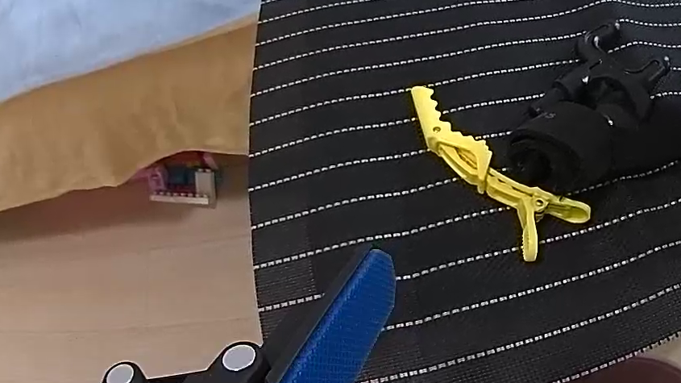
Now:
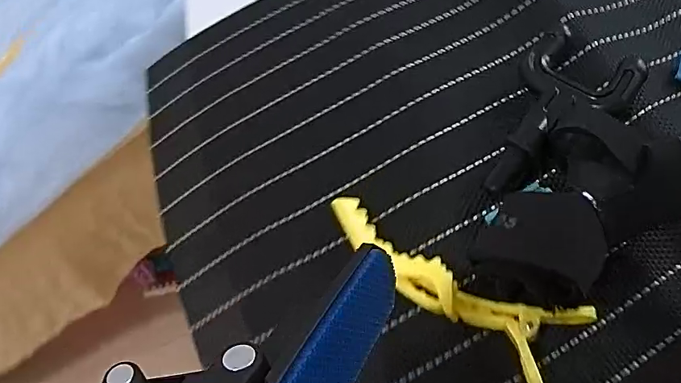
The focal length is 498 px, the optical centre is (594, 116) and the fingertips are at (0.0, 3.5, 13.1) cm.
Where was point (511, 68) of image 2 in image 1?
[569, 43]
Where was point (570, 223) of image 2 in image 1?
[591, 129]
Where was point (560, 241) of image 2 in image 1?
[582, 137]
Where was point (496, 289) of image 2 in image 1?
[524, 167]
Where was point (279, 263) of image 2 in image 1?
[350, 124]
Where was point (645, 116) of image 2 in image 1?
[660, 98]
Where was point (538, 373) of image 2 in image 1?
[536, 244]
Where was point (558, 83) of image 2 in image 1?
[602, 56]
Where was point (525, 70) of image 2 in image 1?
[579, 44]
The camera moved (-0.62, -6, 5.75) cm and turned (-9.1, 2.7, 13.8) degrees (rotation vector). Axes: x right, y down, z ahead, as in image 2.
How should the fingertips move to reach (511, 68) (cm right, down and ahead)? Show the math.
In image 1: (569, 43)
Lens distortion: small
Corrected for the turn = (569, 43) rotated by (9.1, -2.7, -13.8) degrees = (517, -29)
Disparity in y = -29 - 68 = -97 px
Pixels from centre = -29 - 116 = -145 px
Depth = (focal length × move down - pixels from centre × move ahead) / disparity = (498 × (-6) - (-145) × 5.75) / (-97) = (-2988 - (-833.75)) / (-97) = -2154.25 / (-97) = 22.2 cm
Right of the camera = (x - centre x) × depth / focal length = (511 - 594) × 22.2 / 498 = -3.7 cm
Down from the camera = (y - centre y) × depth / focal length = (68 - 116) × 22.2 / 498 = -2.1 cm
From the fingertips = (right, down, depth) - fingertips = (-3.7, -2.1, 22.2) - (0.0, 3.5, 13.1) = (-3.7, -5.6, 9.1) cm
Between the fingers? no
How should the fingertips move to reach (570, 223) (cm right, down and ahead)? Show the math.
In image 1: (591, 129)
Lens distortion: small
Corrected for the turn = (591, 129) rotated by (9.1, -2.7, -13.8) degrees = (561, 53)
Disparity in y = 53 - 223 = -170 px
Pixels from centre = 53 - 116 = -63 px
Depth = (focal length × move down - pixels from centre × move ahead) / disparity = (498 × (-6) - (-63) × 5.75) / (-170) = (-2988 - (-362.25)) / (-170) = -2625.75 / (-170) = 15.4 cm
Right of the camera = (x - centre x) × depth / focal length = (570 - 594) × 15.4 / 498 = -0.7 cm
Down from the camera = (y - centre y) × depth / focal length = (223 - 116) × 15.4 / 498 = 3.3 cm
From the fingertips = (right, down, depth) - fingertips = (-0.7, 3.3, 15.4) - (0.0, 3.5, 13.1) = (-0.7, -0.2, 2.3) cm
Between the fingers? no
